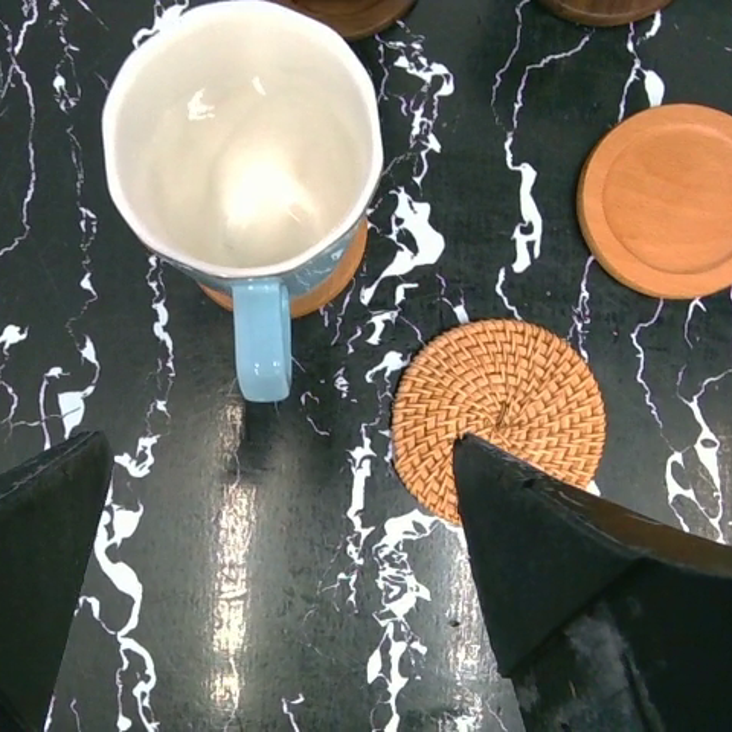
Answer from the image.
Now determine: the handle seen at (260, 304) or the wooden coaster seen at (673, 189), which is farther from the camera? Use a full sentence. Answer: Of the handle seen at (260, 304) and the wooden coaster seen at (673, 189), the camera is farther from the wooden coaster.
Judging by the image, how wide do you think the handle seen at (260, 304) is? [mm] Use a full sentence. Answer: To fit around the handle seen at (260, 304), the fingers should spread 17 mm.
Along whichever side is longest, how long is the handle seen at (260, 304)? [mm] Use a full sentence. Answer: End to end, the handle seen at (260, 304) spans about 39 mm.
